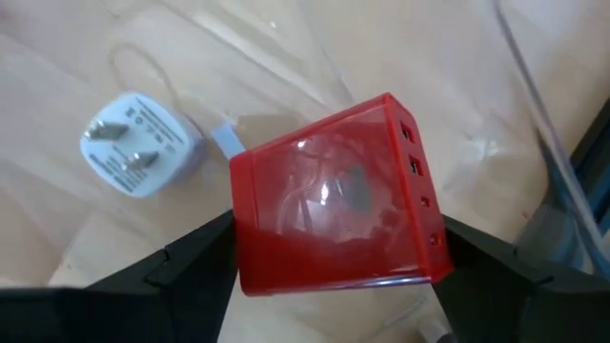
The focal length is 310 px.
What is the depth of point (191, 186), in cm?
14.2
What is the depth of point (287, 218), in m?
0.085
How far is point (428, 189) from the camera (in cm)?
8.0
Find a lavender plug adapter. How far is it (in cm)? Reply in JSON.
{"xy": [138, 145], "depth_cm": 10.0}
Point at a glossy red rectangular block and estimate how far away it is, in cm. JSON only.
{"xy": [334, 195], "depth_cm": 8.0}
